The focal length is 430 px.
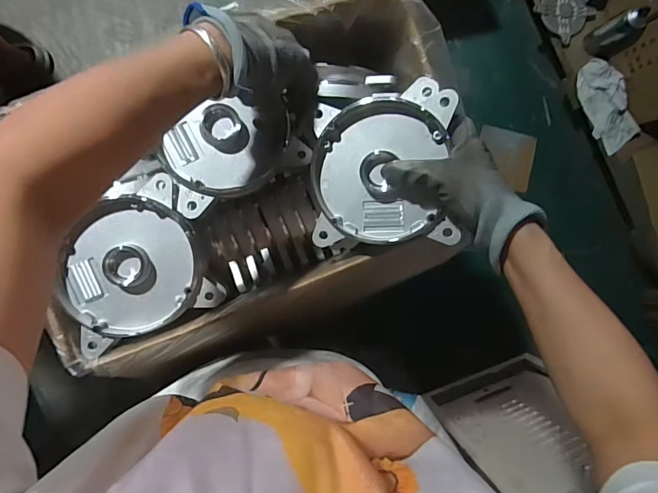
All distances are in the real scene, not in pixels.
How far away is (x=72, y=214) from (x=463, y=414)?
1.135m

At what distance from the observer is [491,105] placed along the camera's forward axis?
159.7cm

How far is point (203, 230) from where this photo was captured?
19.45 inches

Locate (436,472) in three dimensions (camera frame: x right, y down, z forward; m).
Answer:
(0.060, 0.126, 0.244)

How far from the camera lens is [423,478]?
24.1 cm

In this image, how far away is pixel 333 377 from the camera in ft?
1.121

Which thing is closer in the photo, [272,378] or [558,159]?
[272,378]

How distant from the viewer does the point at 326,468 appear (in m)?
0.223

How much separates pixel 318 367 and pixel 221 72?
9.67 inches

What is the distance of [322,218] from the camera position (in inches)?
17.42

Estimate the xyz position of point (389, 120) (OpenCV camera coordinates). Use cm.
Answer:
(6.0, -12.6, 42.4)

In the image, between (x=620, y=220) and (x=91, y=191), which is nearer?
(x=91, y=191)

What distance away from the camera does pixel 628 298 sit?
1.559m

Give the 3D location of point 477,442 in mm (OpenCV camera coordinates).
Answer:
(341, 451, 1011)

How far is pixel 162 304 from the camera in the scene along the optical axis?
1.456 feet

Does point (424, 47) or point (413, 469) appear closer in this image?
point (413, 469)

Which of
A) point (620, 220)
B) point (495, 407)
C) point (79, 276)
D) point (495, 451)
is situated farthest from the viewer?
point (620, 220)

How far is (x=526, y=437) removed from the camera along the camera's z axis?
95.5 centimetres

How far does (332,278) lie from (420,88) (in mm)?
261

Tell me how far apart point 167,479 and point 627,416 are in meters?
0.315

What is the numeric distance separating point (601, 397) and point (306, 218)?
1.101ft

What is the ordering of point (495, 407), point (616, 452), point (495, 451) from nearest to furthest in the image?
point (616, 452) → point (495, 451) → point (495, 407)

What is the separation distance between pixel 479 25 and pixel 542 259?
148.4 cm
